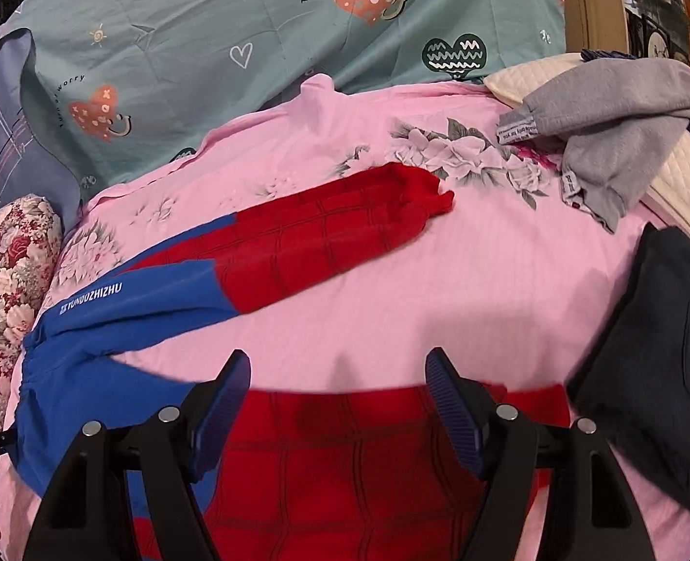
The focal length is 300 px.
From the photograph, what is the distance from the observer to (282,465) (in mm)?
154

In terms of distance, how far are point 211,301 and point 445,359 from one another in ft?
0.692

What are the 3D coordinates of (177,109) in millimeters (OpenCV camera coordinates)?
(-326, -332, 445)

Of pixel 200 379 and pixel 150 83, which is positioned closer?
pixel 200 379

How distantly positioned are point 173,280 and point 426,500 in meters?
0.278

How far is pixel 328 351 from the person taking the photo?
0.218m

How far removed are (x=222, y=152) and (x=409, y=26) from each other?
1.371ft

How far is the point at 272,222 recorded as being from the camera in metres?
0.305

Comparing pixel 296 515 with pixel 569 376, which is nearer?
pixel 296 515

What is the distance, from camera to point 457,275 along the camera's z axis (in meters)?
0.235

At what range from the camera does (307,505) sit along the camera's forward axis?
5.30 inches

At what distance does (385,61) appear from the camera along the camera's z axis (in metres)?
0.448

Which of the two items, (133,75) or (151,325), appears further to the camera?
(133,75)

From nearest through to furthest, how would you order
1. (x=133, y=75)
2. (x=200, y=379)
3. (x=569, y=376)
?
(x=569, y=376) < (x=200, y=379) < (x=133, y=75)

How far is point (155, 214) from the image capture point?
1.272 feet

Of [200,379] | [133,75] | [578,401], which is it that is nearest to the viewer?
[578,401]

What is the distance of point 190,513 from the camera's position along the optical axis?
0.040 meters

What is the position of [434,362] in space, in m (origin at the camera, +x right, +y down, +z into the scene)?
(0.034, 0.032, 0.108)

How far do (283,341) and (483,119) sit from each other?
1.417ft

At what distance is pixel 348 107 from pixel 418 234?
25.0 centimetres

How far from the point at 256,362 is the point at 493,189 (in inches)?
11.47

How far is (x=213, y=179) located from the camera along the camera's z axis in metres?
0.398

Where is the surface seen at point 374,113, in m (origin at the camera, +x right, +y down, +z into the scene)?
(0.045, -0.245, 0.389)
